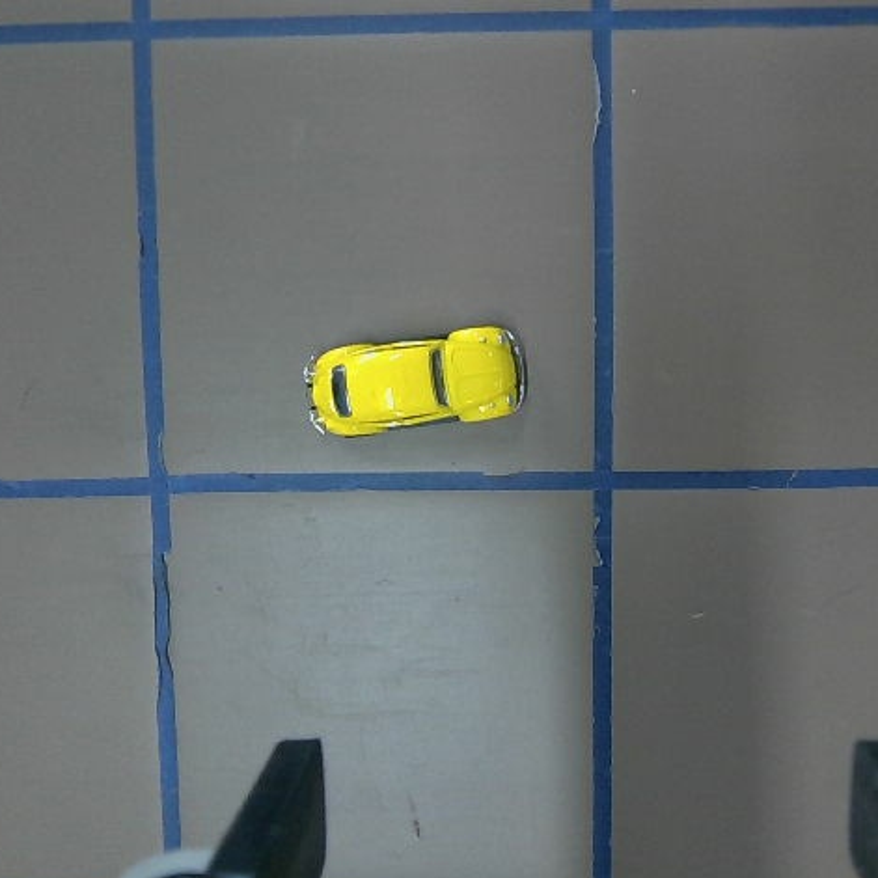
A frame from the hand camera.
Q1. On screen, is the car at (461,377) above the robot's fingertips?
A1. Yes.

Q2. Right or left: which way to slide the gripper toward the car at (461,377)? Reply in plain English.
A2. To grasp the car at (461,377), the jaws have to slide left.

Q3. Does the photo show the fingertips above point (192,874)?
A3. Yes.

